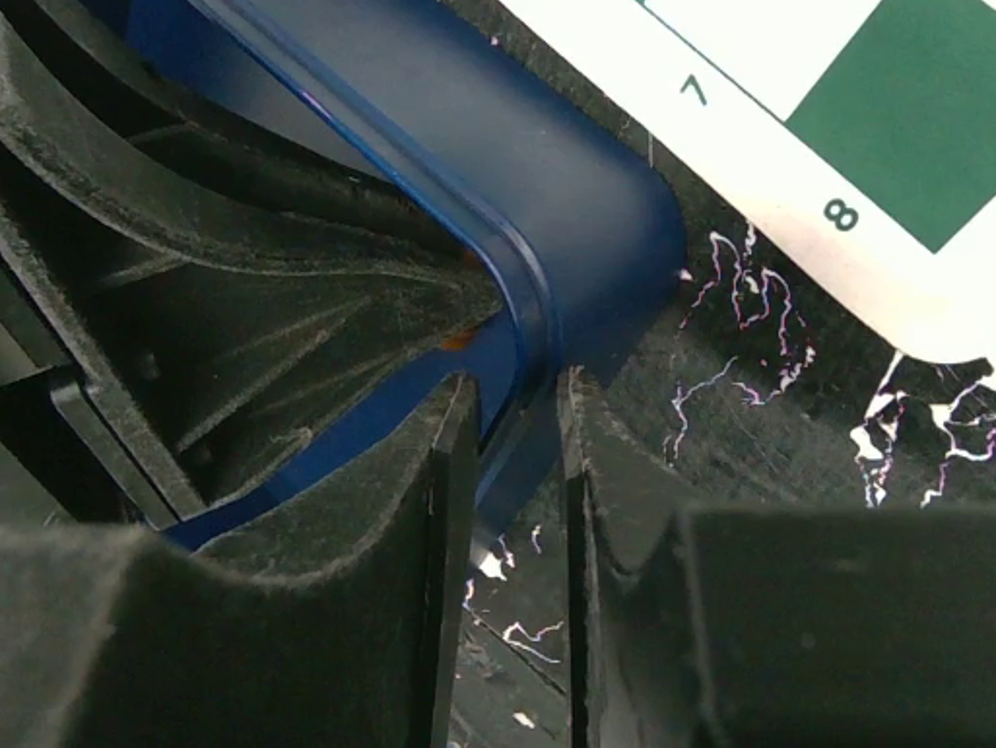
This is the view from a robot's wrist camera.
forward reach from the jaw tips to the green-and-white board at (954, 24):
4.1 cm
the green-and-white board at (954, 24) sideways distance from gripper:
7.5 cm right
